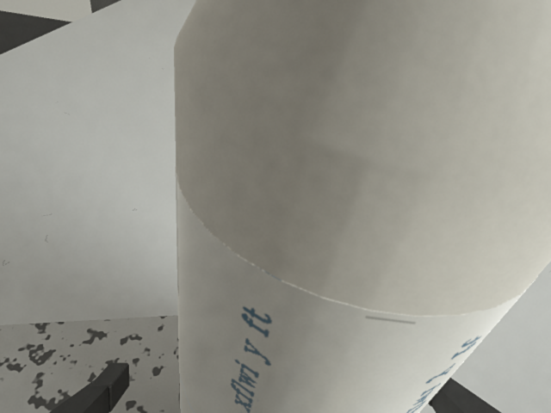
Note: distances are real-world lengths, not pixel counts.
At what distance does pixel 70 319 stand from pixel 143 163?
0.132m

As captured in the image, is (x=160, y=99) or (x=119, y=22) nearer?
(x=160, y=99)

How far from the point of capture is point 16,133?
0.270 metres

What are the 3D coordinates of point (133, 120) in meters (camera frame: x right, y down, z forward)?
(-0.124, -0.075, 0.315)

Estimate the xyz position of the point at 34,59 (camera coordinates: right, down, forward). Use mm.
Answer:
(-260, -158, 389)

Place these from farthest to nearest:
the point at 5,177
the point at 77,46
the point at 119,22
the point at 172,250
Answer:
1. the point at 119,22
2. the point at 77,46
3. the point at 5,177
4. the point at 172,250

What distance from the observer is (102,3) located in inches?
84.65

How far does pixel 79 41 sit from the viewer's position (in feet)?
1.507

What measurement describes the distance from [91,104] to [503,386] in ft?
1.178

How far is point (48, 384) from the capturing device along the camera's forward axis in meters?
0.136

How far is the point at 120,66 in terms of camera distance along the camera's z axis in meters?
0.412

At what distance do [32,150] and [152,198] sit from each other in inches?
4.00

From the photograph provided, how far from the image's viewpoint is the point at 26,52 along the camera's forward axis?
1.324 feet

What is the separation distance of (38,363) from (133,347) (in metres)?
0.035

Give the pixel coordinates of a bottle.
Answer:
(354,195)

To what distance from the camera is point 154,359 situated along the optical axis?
0.493 ft

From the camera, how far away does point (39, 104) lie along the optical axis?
0.311 m

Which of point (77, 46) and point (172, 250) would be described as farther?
point (77, 46)
